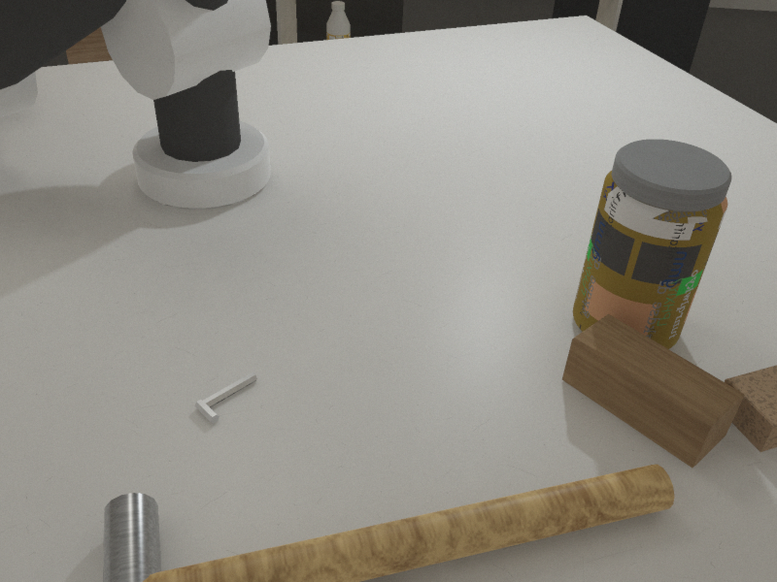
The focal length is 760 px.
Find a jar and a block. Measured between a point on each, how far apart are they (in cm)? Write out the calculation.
Jar: at (653, 237), depth: about 46.1 cm
Block: at (652, 389), depth: about 44.6 cm
Gap across the image: about 9.1 cm
Depth gap = 46.1 - 44.6 = 1.5 cm
Straight-line distance = sqrt(gap across the image^2 + depth gap^2) = sqrt(9.1^2 + 1.5^2) = 9.2 cm
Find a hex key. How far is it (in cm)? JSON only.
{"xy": [222, 395], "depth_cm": 47.3}
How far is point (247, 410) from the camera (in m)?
0.470
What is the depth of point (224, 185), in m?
0.641
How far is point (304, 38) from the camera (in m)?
2.089
